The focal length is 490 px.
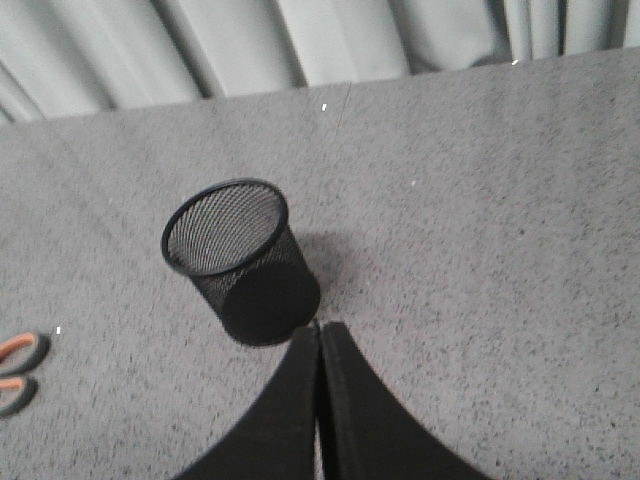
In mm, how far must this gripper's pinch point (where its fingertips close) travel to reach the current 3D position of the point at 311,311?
259

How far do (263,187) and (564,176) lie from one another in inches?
9.78

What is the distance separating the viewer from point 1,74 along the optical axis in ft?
2.290

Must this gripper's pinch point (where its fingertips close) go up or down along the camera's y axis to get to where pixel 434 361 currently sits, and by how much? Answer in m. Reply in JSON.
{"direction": "down", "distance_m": 0.055}

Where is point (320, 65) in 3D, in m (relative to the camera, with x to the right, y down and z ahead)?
(-0.004, -0.203, 0.607)

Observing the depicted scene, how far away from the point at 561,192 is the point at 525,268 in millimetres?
84

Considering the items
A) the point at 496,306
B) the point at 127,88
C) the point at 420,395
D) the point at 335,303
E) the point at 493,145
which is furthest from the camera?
the point at 127,88

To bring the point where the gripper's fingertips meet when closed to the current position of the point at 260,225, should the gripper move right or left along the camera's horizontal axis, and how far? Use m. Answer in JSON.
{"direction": "left", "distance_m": 0.049}

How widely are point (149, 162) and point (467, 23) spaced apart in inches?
16.06

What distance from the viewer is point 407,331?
34.5 centimetres

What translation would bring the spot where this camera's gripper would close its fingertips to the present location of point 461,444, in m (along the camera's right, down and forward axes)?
(0.079, 0.092, 0.168)

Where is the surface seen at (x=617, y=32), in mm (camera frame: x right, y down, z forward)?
(321, -215, 539)

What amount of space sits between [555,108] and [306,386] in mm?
466

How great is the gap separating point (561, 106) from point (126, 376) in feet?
1.478

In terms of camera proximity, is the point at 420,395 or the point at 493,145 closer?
the point at 420,395

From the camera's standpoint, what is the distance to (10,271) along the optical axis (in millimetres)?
512

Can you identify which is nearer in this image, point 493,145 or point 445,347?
point 445,347

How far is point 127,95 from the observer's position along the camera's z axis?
28.03 inches

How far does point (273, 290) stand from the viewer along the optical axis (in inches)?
13.09

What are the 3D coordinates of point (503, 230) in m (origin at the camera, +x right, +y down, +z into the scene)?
(0.141, 0.001, 0.385)

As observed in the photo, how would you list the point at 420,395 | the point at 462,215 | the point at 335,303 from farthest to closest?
the point at 462,215 > the point at 335,303 > the point at 420,395

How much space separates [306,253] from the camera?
16.62 inches

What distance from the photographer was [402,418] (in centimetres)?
7.4

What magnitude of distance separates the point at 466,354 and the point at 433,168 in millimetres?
193

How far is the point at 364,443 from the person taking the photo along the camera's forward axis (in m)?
0.068

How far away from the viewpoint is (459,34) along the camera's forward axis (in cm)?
58.1

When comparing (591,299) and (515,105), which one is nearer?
(591,299)
